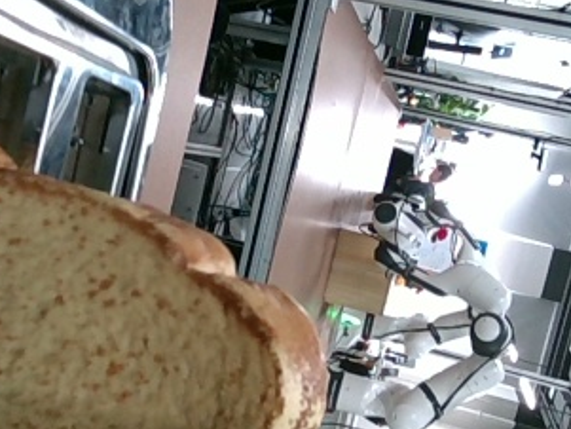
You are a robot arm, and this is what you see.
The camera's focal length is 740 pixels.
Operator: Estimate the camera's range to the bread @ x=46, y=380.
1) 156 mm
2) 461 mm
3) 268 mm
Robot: 1
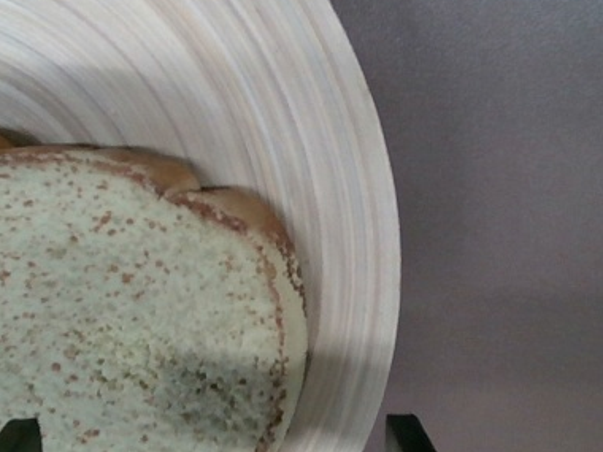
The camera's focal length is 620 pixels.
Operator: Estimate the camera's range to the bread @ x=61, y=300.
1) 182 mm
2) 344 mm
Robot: 1
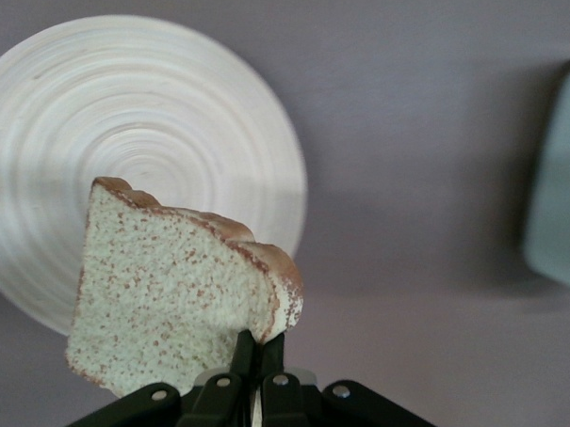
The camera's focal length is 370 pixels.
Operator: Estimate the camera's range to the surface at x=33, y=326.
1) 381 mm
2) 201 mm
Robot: 1
